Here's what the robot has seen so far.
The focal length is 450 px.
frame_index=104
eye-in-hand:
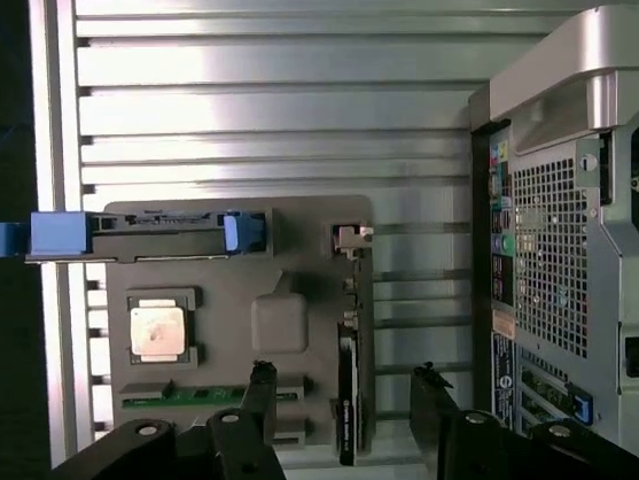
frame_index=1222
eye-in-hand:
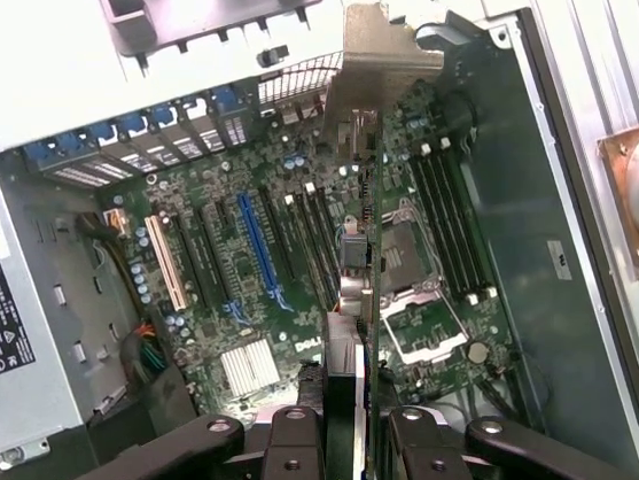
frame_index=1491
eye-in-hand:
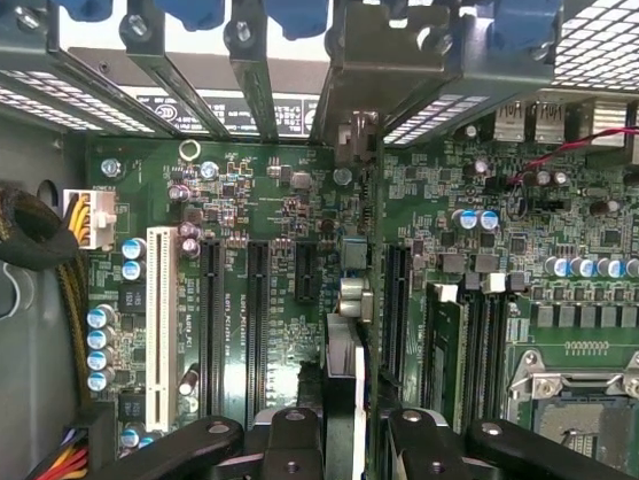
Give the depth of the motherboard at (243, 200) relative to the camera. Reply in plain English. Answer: The motherboard at (243, 200) has a depth from the camera of 19.9 centimeters.
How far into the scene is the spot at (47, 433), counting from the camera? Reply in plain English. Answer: The spot at (47, 433) has a depth from the camera of 17.9 centimeters.
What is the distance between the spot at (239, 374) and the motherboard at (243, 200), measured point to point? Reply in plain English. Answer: A straight line from the spot at (239, 374) to the motherboard at (243, 200) would be 7.8 centimeters long.
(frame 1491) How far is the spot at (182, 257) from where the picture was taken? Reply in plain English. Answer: The scene depth at the spot at (182, 257) is 19.7 centimeters.
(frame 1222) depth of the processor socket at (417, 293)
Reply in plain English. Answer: The photo places the processor socket at (417, 293) at a depth of 42.5 centimeters.
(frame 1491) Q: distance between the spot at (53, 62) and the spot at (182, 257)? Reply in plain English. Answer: The spot at (182, 257) lies at a distance from the spot at (53, 62) of about 11.2 centimeters.
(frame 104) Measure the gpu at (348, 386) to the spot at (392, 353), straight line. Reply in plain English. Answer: Going straight from the gpu at (348, 386) to the spot at (392, 353) covers 9.5 centimeters.
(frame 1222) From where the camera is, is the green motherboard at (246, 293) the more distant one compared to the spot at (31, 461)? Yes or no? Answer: yes
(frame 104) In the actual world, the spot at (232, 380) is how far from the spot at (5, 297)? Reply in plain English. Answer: The distance from the spot at (232, 380) to the spot at (5, 297) is 111.2 centimeters.
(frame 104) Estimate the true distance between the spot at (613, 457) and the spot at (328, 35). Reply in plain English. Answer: The direct distance between the spot at (613, 457) and the spot at (328, 35) works out to 36.1 centimeters.
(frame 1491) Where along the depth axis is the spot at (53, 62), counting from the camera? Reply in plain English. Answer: The depth of the spot at (53, 62) is 9.5 centimeters.
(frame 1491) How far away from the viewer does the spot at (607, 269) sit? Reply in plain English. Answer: The camera is separated from the spot at (607, 269) by 20.3 centimeters.
